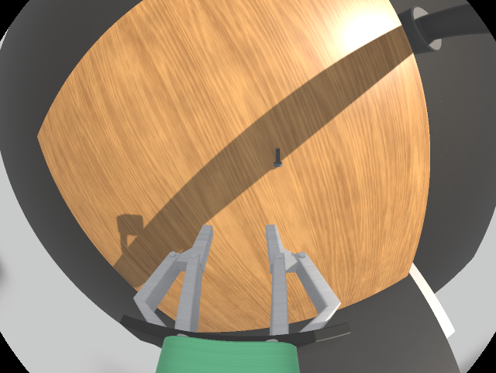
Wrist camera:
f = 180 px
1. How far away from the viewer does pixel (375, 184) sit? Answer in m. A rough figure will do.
Roughly 0.24 m from the viewpoint.
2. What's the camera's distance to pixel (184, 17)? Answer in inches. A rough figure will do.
Roughly 6 in.
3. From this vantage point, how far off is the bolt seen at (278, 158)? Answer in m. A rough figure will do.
0.23 m from the camera.
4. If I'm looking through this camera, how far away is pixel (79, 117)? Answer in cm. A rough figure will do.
The camera is 21 cm from pixel (79, 117).
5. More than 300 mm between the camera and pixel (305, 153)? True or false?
False
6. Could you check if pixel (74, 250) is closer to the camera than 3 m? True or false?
True
